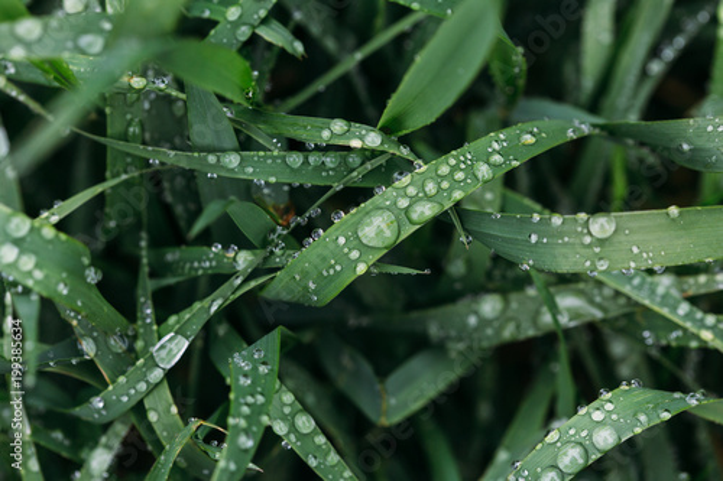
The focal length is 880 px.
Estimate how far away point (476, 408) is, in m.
0.145
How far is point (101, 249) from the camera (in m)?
0.138
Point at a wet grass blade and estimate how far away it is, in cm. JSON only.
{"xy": [262, 163], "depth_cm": 10.9}
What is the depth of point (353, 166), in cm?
11.2
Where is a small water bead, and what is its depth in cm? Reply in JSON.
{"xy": [379, 228], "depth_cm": 10.4}
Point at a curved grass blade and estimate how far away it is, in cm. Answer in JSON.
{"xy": [408, 210], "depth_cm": 10.5}
